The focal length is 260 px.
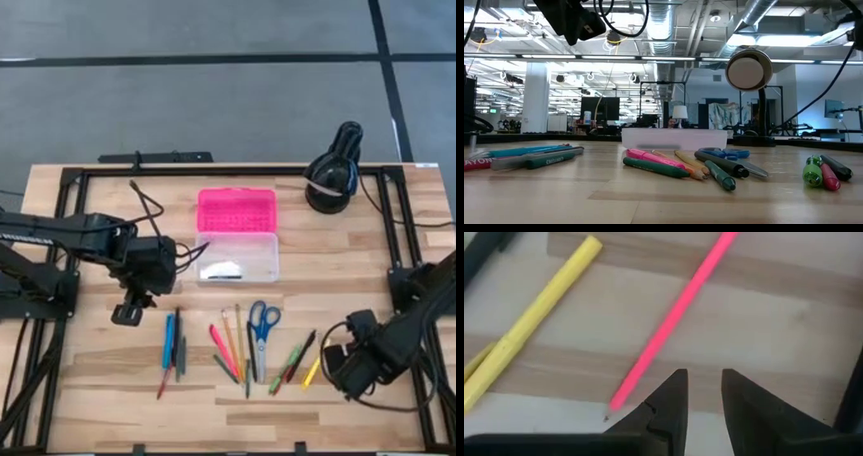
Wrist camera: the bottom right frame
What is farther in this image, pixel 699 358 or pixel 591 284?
pixel 699 358

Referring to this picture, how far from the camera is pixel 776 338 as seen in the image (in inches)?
6.91

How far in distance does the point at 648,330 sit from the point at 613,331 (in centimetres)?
2.2

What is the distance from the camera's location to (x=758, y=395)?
0.257 ft

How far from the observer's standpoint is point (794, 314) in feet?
0.560

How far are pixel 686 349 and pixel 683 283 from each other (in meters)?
0.043

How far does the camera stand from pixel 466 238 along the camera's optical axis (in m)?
0.146

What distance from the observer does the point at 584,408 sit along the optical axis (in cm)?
18.5

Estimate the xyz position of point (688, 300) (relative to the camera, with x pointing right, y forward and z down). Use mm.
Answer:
(15, 162, -27)

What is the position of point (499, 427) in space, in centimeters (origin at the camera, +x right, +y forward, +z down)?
(-11.0, 18.5, 5.6)

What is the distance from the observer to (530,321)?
15.7cm

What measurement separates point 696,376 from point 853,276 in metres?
0.123

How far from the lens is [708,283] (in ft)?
0.527

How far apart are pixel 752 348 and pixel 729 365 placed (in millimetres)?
19

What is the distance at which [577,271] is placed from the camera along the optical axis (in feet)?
0.493

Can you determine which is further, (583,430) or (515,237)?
(583,430)

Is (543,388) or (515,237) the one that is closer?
(515,237)

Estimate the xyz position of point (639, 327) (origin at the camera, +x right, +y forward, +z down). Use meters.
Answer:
(-0.015, 0.167, -0.011)

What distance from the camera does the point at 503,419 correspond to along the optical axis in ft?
0.602

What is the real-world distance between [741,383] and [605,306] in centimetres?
10.2
